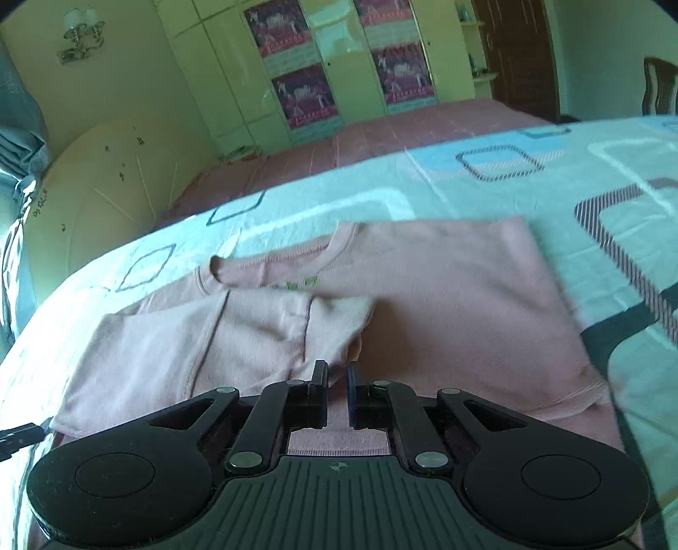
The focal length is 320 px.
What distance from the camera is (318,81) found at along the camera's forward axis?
1954mm

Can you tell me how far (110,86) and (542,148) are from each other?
1.89 metres

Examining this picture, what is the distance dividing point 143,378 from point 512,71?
3.38 metres

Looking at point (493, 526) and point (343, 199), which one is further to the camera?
point (343, 199)

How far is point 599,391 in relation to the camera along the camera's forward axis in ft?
0.43

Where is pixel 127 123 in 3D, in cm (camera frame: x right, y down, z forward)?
(-109.3, -86.9, 118.3)

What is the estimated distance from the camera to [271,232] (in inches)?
16.07

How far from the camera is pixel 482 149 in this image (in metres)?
0.43

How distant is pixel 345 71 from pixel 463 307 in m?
2.34

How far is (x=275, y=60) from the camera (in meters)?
1.82

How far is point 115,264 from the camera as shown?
537mm

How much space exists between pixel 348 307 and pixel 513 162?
0.34 m

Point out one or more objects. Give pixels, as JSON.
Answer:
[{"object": "wall lamp", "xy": [80, 33]}]

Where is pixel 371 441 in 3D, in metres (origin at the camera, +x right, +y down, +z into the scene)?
(0.018, 0.085, 0.167)

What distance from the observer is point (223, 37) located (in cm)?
163.7

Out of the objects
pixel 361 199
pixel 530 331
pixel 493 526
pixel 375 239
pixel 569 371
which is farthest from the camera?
pixel 361 199

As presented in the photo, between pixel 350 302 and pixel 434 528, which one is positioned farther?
pixel 350 302

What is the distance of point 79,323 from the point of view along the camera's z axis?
40.4 centimetres
